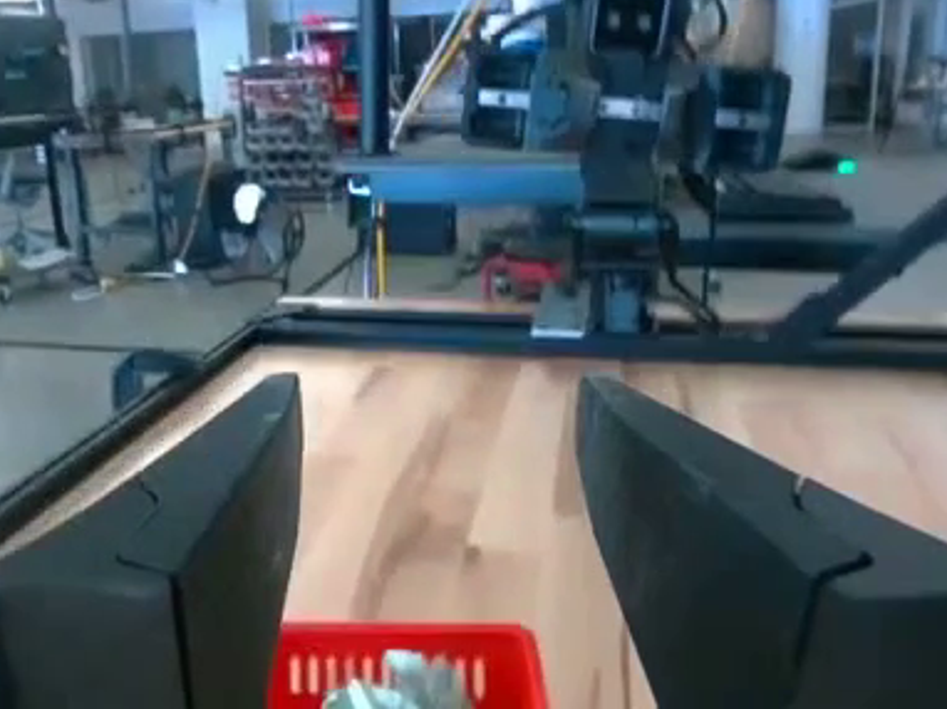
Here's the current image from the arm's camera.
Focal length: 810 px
I need to point straight at the red basket at [330, 650]. How much left/right, how much up/down (metres)? Count right and up as positive.
Answer:
[-0.024, -0.169]
So how far away from us is the red basket at [330, 650] in this picture (metres)?
Answer:
0.285
